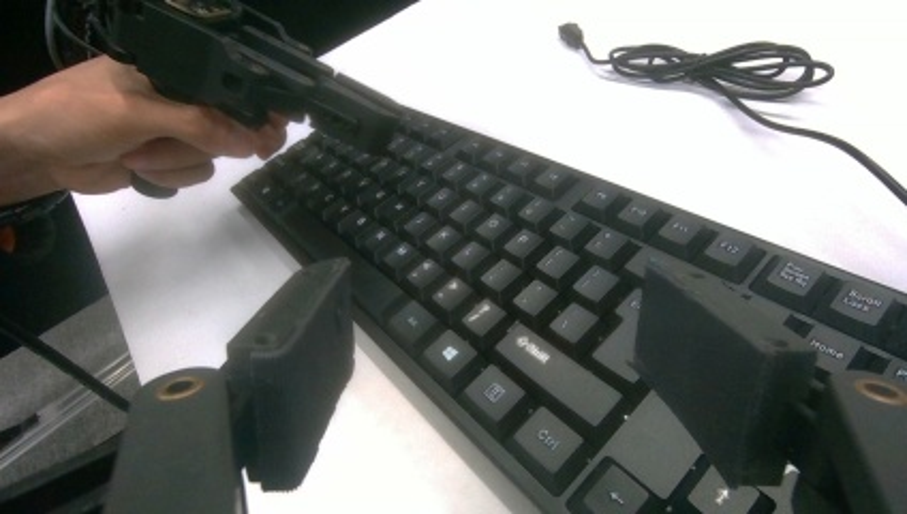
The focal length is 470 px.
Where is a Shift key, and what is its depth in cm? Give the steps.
Location: (565, 380)
Edges: (503, 337), (609, 413)
Apparent span = √((609 - 503)² + (413 - 337)²) = 130 px
Actual span ≈ 4.4 cm
Distance from the camera = focal length · actual span / apparent span = 470 · 4.4 / 130 = 15.9 cm
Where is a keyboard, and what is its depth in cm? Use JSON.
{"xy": [499, 245], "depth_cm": 20.8}
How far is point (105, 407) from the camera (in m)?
1.08
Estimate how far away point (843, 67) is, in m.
0.27
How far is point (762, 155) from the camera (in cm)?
23.3
